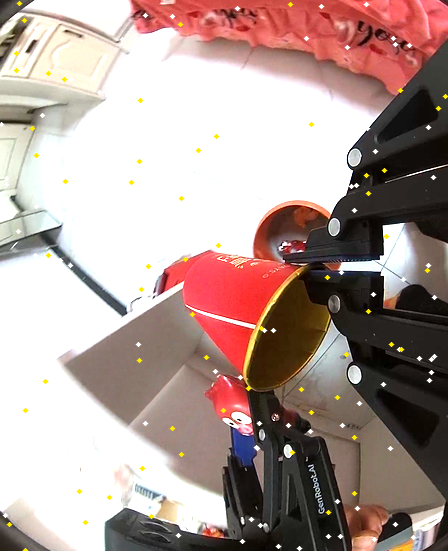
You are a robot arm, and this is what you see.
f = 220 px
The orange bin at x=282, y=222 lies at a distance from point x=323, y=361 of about 59.7 cm.
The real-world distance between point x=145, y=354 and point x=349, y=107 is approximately 96.4 cm.
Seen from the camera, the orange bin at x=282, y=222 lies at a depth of 67.5 cm.
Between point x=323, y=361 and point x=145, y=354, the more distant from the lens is point x=323, y=361.
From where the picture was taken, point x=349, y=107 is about 51.7 cm away.
